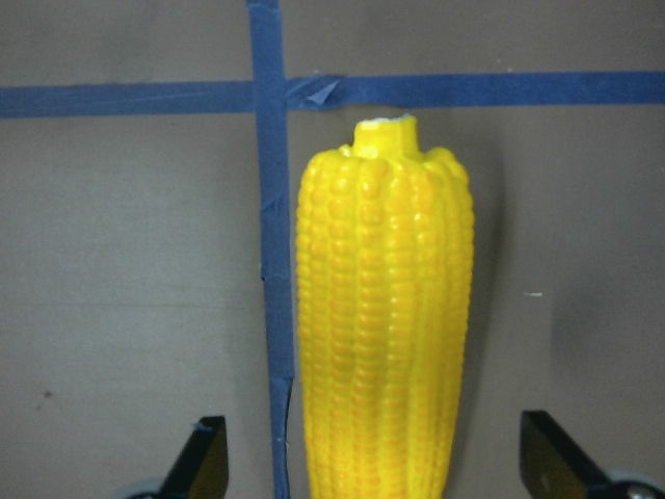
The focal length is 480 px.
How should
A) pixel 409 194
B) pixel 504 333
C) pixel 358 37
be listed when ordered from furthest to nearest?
1. pixel 504 333
2. pixel 358 37
3. pixel 409 194

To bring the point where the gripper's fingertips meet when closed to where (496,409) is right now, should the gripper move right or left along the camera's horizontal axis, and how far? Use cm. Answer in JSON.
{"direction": "right", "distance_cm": 4.9}

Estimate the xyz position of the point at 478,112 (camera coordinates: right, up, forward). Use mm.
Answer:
(46, 45, 155)

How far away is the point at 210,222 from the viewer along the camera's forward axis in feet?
0.550

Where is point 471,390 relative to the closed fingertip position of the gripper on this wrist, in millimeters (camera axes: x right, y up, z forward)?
(39, 6, 21)

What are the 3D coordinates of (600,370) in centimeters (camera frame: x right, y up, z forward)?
(9.8, -4.4, 17.7)

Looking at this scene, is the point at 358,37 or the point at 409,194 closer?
the point at 409,194

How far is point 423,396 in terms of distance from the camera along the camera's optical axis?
0.136 m

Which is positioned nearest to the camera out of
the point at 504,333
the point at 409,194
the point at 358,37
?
the point at 409,194

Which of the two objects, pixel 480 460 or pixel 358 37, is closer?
pixel 358 37

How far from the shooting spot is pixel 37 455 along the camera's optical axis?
0.196 metres

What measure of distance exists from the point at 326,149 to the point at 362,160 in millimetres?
38

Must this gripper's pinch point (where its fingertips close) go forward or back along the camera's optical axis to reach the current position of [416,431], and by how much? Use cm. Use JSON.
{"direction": "back", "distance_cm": 2.1}

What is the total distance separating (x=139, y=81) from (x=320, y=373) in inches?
4.30

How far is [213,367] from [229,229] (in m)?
0.054

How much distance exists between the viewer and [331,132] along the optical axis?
158mm

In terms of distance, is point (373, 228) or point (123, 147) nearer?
point (373, 228)

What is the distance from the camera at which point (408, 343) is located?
130 millimetres

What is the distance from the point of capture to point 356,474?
5.63 inches

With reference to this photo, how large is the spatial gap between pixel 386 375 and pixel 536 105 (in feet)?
0.320

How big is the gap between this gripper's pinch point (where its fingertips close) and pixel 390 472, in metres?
0.021

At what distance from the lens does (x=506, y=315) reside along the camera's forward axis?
0.567ft

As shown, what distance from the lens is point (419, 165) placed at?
0.125 metres

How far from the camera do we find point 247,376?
0.183 meters

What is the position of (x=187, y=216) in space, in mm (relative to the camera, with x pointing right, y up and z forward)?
(-51, 12, 167)

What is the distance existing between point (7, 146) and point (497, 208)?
0.167 metres

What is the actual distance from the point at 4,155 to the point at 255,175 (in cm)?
8.6
